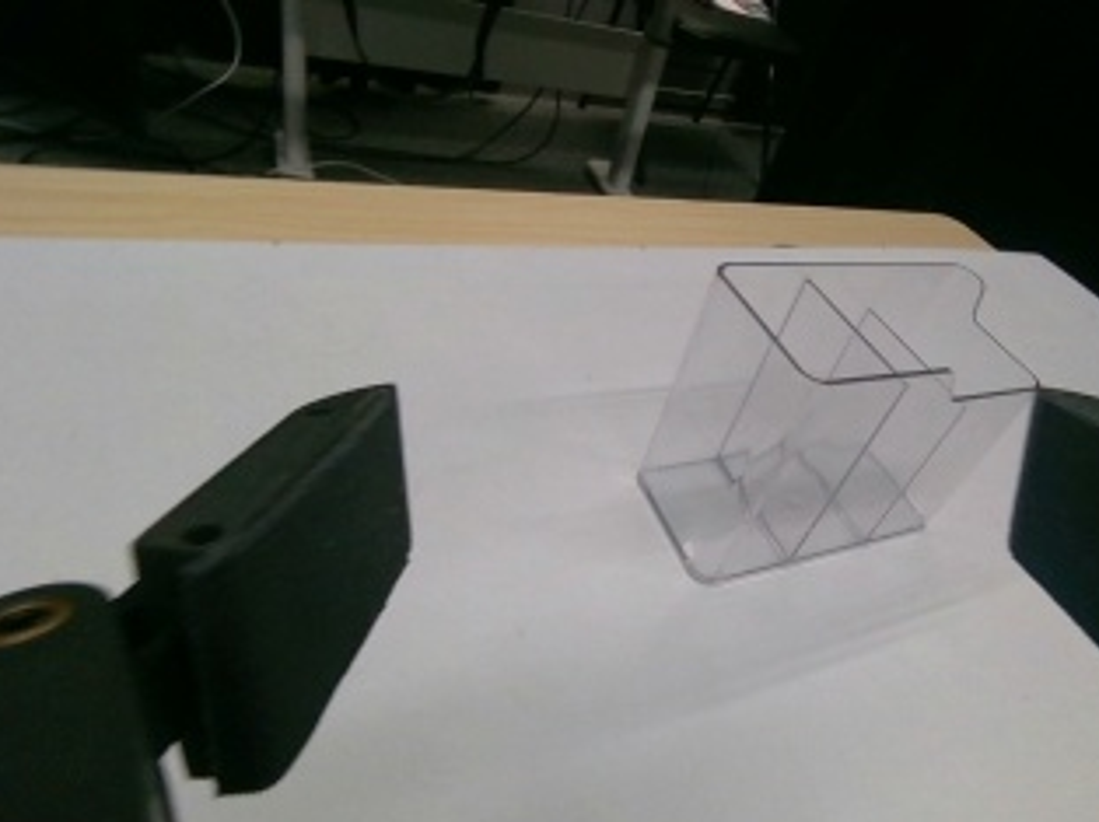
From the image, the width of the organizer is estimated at 14 cm.
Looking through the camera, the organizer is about 23 cm away.
